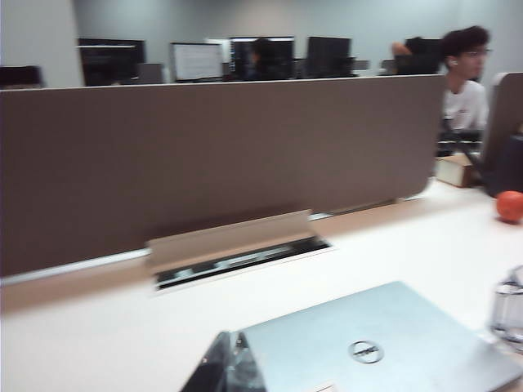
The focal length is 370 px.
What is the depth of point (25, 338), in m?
0.561
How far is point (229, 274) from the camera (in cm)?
72.1
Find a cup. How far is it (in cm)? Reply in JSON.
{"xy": [511, 315], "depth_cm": 51.8}
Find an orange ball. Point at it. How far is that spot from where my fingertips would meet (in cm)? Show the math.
Where the fingertips would meet: at (232, 345), depth ~ 9.5 cm
Orange ball: at (509, 205), depth ~ 89.8 cm
Ahead = object depth - fingertip depth = 89.8 - 9.5 = 80.3 cm
Right of the fingertips ~ 59.0 cm
Down from the fingertips ~ -1.8 cm
Straight-line distance = sqrt(ahead**2 + right**2 + down**2) = sqrt(80.3**2 + 59.0**2 + (-1.8)**2) = 99.7 cm
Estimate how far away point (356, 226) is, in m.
0.913
